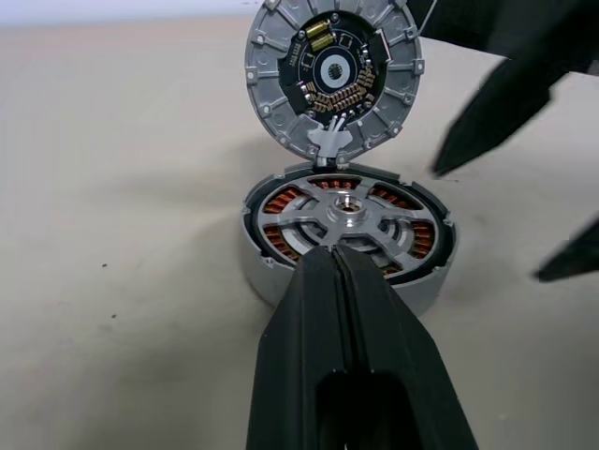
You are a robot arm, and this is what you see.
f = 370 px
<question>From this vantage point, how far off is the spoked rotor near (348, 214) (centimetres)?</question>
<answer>15.4 centimetres from the camera.</answer>
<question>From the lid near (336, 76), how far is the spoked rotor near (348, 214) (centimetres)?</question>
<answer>I'd say 7.1 centimetres.</answer>
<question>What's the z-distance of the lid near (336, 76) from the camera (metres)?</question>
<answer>It's 0.177 metres away.</answer>
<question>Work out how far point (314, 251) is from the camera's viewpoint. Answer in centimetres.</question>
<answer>Point (314, 251) sits about 8.8 centimetres away.</answer>
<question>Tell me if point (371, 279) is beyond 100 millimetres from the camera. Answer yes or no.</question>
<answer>no</answer>
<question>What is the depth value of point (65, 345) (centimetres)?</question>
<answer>13.4 centimetres or so.</answer>
